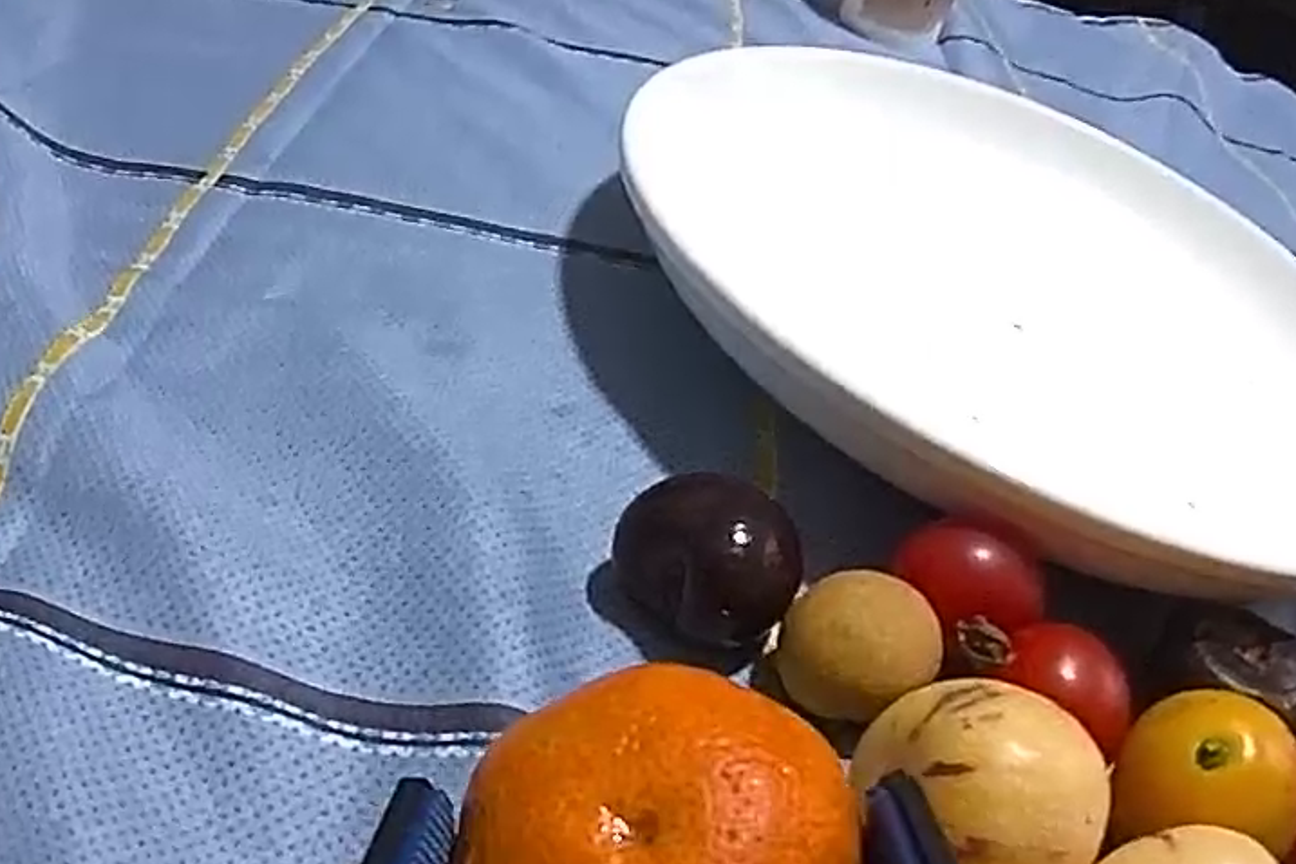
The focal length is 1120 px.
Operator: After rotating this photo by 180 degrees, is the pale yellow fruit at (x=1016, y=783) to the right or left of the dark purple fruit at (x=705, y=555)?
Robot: left
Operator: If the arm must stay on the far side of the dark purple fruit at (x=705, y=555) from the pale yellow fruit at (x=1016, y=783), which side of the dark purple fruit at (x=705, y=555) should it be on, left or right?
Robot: left
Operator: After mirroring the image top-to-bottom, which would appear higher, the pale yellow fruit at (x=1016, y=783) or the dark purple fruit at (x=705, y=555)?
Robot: the pale yellow fruit
